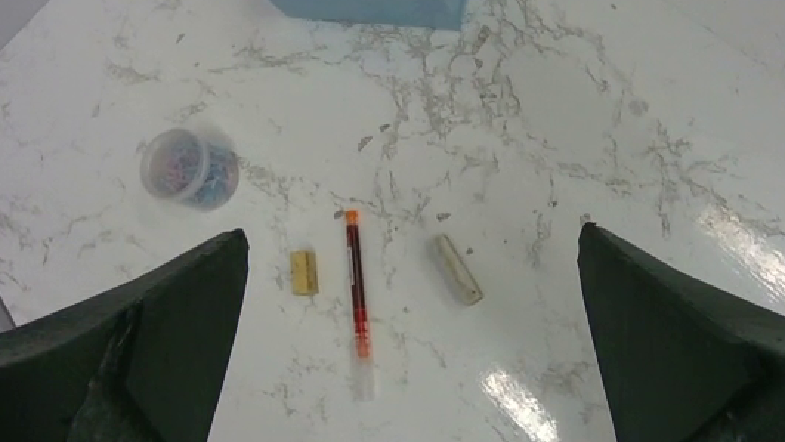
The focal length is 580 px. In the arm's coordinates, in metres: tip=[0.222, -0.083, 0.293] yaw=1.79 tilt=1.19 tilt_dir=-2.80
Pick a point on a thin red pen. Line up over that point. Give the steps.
Thin red pen: at (359, 314)
Where the gripper would land: (530, 304)
Offset right in the picture ≈ -0.126 m
Offset up in the picture ≈ -0.005 m
Picture right, in the arm's axes = (cos(yaw), sin(yaw)) = (cos(1.79), sin(1.79)) = (-0.217, 0.976)
Picture up, in the arm's axes = (-sin(yaw), cos(yaw)) = (-0.976, -0.217)
Move = offset right · picture right + offset up · picture up = -0.126 · (-0.217, 0.976) + (-0.005) · (-0.976, -0.217) = (0.032, -0.122) m
New position = tip + move = (0.222, -0.083) + (0.032, -0.122) = (0.254, -0.205) m
Distance to move = √(0.032² + (-0.122)²) = 0.126 m
Lined up before the move (within 0.02 m)? 0.126 ≥ 0.02, so no
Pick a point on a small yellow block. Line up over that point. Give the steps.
Small yellow block: at (300, 259)
Where the gripper would land: (530, 304)
Offset right in the picture ≈ -0.170 m
Offset up in the picture ≈ 0.037 m
Picture right, in the arm's axes = (cos(yaw), sin(yaw)) = (cos(1.79), sin(1.79)) = (-0.217, 0.976)
Picture up, in the arm's axes = (-sin(yaw), cos(yaw)) = (-0.976, -0.217)
Move = offset right · picture right + offset up · picture up = -0.170 · (-0.217, 0.976) + 0.037 · (-0.976, -0.217) = (0.001, -0.174) m
New position = tip + move = (0.222, -0.083) + (0.001, -0.174) = (0.223, -0.257) m
Distance to move = √(0.001² + (-0.174)²) = 0.174 m
Lined up before the move (within 0.02 m)? 0.174 ≥ 0.02, so no
